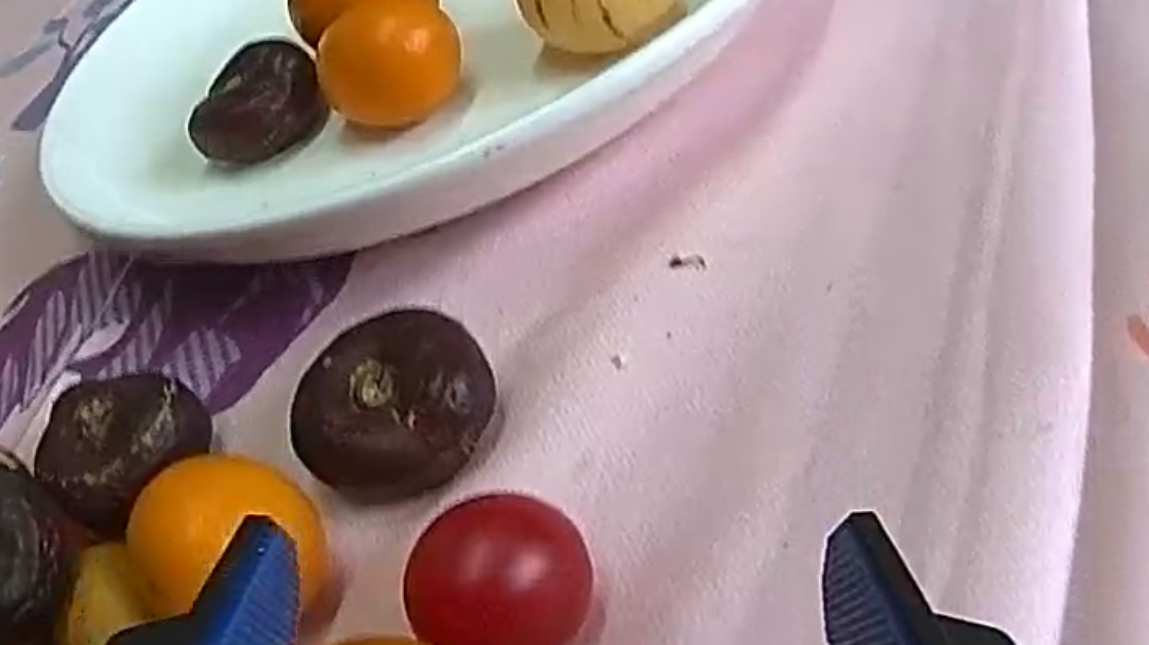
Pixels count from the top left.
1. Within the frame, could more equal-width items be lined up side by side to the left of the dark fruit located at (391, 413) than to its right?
no
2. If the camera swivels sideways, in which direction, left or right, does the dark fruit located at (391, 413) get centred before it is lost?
left
